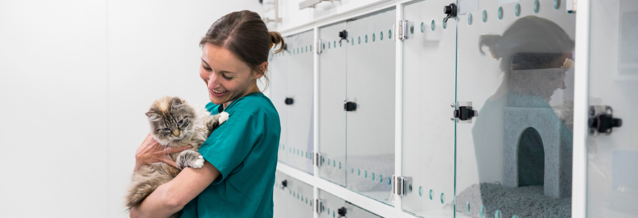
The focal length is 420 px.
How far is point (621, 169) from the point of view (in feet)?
3.38

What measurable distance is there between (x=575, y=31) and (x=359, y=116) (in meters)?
1.11

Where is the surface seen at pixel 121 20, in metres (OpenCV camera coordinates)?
(-1.32, -0.59, 2.82)

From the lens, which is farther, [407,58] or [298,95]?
[298,95]

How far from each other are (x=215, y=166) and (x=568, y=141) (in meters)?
0.95

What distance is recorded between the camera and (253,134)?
4.00 ft

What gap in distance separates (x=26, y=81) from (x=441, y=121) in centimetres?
253

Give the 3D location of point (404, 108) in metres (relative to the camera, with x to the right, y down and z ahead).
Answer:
(0.35, 0.00, 1.74)

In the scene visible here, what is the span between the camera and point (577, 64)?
1053 mm

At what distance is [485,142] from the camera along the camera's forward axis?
1.40 metres

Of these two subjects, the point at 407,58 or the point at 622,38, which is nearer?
the point at 622,38

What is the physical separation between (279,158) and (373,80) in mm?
1332

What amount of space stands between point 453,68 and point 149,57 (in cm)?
217

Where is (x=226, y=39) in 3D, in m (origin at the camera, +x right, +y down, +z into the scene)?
(-0.27, -0.20, 1.23)

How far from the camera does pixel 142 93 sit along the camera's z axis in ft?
9.52

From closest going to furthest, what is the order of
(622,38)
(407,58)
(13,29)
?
(622,38) < (407,58) < (13,29)

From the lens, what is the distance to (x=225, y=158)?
1.16 meters

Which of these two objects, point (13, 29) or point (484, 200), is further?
point (13, 29)

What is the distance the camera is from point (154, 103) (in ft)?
4.75

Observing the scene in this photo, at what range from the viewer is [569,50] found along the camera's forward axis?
3.61 ft

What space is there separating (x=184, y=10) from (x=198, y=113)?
1.75 meters

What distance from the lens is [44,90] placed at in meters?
2.68

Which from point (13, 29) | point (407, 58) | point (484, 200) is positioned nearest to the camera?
point (484, 200)
